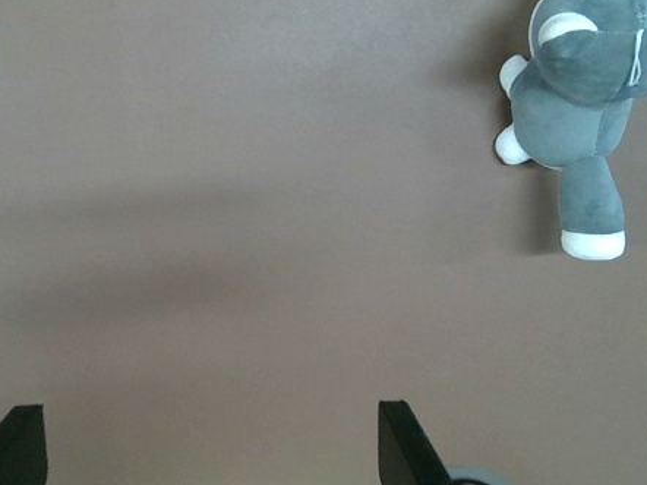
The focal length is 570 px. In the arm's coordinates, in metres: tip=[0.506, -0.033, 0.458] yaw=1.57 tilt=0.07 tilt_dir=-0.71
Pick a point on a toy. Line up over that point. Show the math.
Toy: at (612, 24)
Where the gripper would land: (255, 188)
Error right in the image ≈ 0.280 m
Error up in the image ≈ 0.148 m
Image right, in the arm's axes = (cos(yaw), sin(yaw)) = (cos(1.57), sin(1.57)) = (0.001, 1.000)
Image up, in the arm's axes = (-sin(yaw), cos(yaw)) = (-1.000, 0.001)
Move = error right * image right + error up * image up = 0.280 * (0.001, 1.000) + 0.148 * (-1.000, 0.001) = (-0.148, 0.280) m
Goal = tip + move = (0.506, -0.033) + (-0.148, 0.280) = (0.358, 0.247) m
Length of the move = sqrt((-0.148)^2 + 0.280^2) = 0.317 m
Lined up before moving (within 0.02 m)? 0.317 >= 0.02, so no
